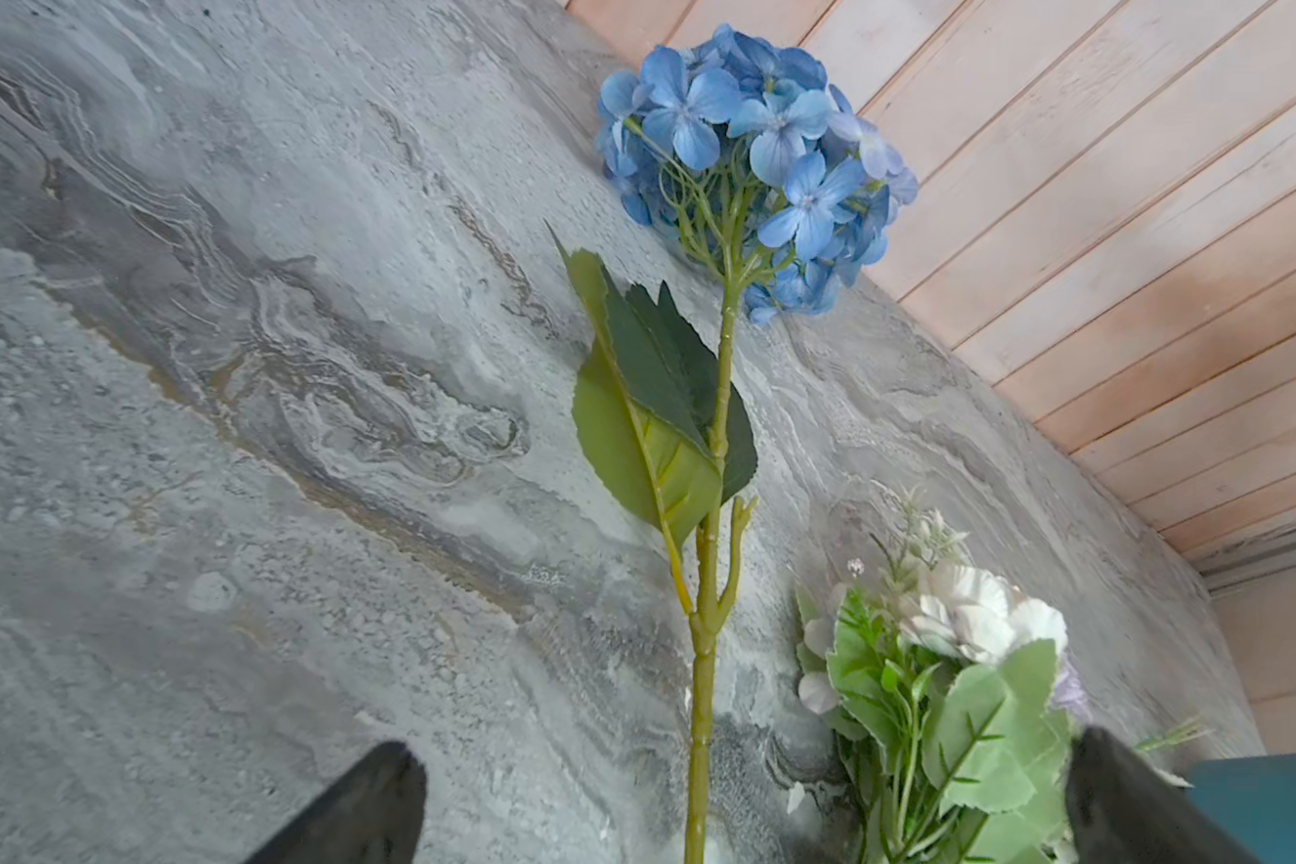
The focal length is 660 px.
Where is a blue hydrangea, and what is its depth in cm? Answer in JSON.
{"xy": [722, 105], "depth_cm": 28.4}
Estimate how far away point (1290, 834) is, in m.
0.423
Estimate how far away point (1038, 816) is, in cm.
23.2
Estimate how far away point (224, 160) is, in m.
0.235
